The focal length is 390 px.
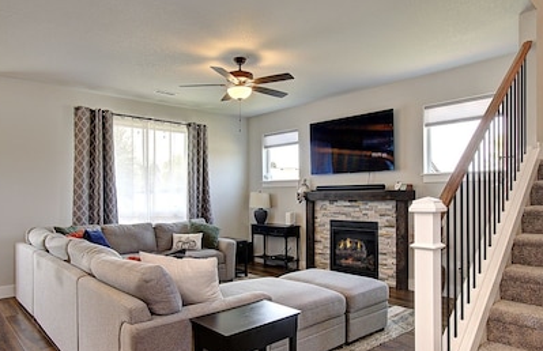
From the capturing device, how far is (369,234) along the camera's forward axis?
5487 mm

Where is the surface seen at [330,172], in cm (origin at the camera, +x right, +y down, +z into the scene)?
(90, -4, 611)

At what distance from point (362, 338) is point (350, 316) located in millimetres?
313

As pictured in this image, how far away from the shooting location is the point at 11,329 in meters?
3.65

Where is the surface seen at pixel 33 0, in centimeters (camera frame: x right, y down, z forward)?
(-182, -133, 302)

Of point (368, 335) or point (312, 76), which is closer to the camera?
point (368, 335)

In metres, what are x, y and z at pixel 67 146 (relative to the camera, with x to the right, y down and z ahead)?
(-2.85, -0.40, 5.45)

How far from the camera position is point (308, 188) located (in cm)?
638

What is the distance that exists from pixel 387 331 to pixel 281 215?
3.64m

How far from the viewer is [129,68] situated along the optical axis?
15.3 feet

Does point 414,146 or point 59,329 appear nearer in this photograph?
point 59,329

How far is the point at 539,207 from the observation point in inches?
111

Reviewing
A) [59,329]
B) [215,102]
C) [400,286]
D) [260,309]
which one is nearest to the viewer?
[260,309]

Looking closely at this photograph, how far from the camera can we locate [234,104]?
21.6 feet

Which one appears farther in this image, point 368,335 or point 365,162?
point 365,162

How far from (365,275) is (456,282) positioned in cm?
355

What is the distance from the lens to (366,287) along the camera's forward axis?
3472 millimetres

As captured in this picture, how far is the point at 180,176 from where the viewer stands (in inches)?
259

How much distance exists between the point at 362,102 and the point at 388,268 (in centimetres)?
239

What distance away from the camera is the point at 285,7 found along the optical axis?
3.23 metres

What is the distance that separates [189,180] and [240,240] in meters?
1.34

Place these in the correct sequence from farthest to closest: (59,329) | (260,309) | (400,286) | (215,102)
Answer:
(215,102) → (400,286) → (59,329) → (260,309)

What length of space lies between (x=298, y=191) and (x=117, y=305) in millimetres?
4571
